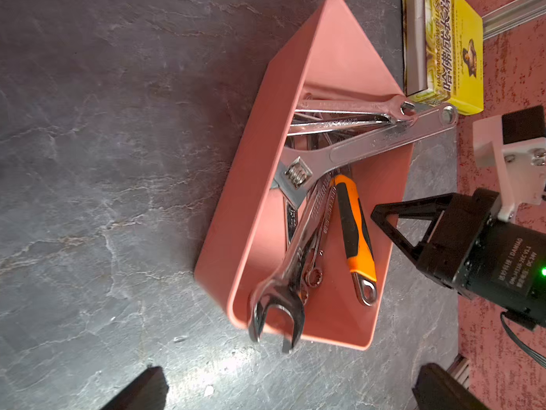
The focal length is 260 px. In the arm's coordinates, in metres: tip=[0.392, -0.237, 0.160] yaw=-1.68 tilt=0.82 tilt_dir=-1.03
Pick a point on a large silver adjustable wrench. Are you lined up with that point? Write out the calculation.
Large silver adjustable wrench: at (365, 146)
Going straight down, the gripper lands at: (170, 295)
Error right in the image ≈ 0.163 m
Error up in the image ≈ 0.125 m
Image right, in the arm's axes = (cos(yaw), sin(yaw)) = (cos(-1.68), sin(-1.68)) = (-0.109, -0.994)
Image up, in the arm's axes = (-sin(yaw), cos(yaw)) = (0.994, -0.109)
Move = error right * image right + error up * image up = 0.163 * (-0.109, -0.994) + 0.125 * (0.994, -0.109) = (0.106, -0.176) m
Goal = tip + move = (0.392, -0.237) + (0.106, -0.176) = (0.498, -0.413) m
Distance to move = sqrt(0.106^2 + (-0.176)^2) = 0.205 m
Lined up (within 0.02 m)? 0.205 >= 0.02, so no
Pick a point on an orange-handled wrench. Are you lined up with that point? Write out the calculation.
Orange-handled wrench: at (355, 239)
Going straight down, the gripper lands at: (170, 295)
Error right in the image ≈ 0.147 m
Error up in the image ≈ 0.038 m
Image right, in the arm's axes = (cos(yaw), sin(yaw)) = (cos(-1.68), sin(-1.68)) = (-0.109, -0.994)
Image up, in the arm's axes = (-sin(yaw), cos(yaw)) = (0.994, -0.109)
Move = error right * image right + error up * image up = 0.147 * (-0.109, -0.994) + 0.038 * (0.994, -0.109) = (0.022, -0.150) m
Goal = tip + move = (0.392, -0.237) + (0.022, -0.150) = (0.414, -0.387) m
Distance to move = sqrt(0.022^2 + (-0.150)^2) = 0.152 m
Lined up (within 0.02 m)? 0.152 >= 0.02, so no
